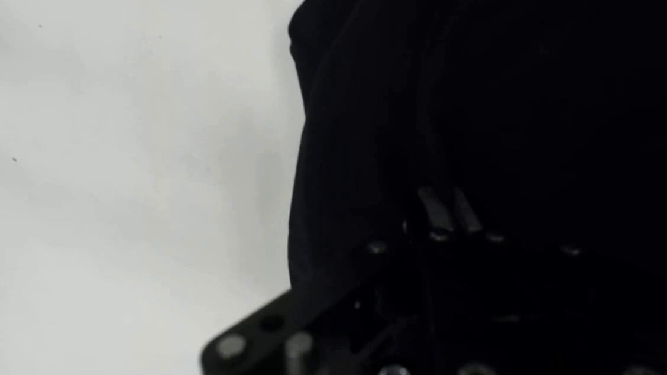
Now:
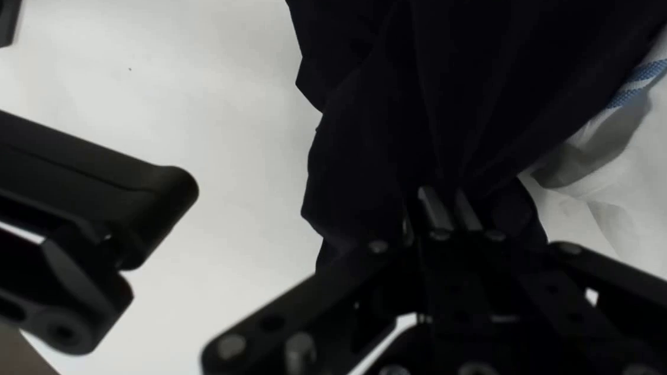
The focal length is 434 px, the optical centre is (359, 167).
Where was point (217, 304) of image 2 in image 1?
out of view
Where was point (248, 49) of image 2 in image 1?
[172, 131]
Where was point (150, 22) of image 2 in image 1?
[40, 95]
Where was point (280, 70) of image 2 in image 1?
[218, 161]
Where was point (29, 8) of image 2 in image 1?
out of view
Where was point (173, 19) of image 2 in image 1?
[70, 91]
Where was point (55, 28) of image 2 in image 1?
out of view
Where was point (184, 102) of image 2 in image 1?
[89, 206]
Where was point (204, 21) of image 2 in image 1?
[110, 92]
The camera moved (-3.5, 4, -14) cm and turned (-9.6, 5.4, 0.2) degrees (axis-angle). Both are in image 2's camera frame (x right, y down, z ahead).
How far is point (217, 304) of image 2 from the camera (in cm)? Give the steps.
Match in image 1: out of view, so can't triangulate
Depth: about 50.2 cm
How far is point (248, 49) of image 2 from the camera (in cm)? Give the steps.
Match in image 1: (172, 131)
Lens distortion: small
With the camera's turn undone = (172, 131) rotated by (9.6, -5.4, -0.2) degrees = (114, 53)
Shift in x = 114 - 248 = -134 px
Pixels from centre = 114 - 359 = -245 px
Depth = (focal length * move right - pixels from centre * move ahead) / shift = (434 * (-3.5) - (-245) * (-14)) / (-134) = (-1519 - 3430) / (-134) = -4949 / (-134) = 36.9 cm
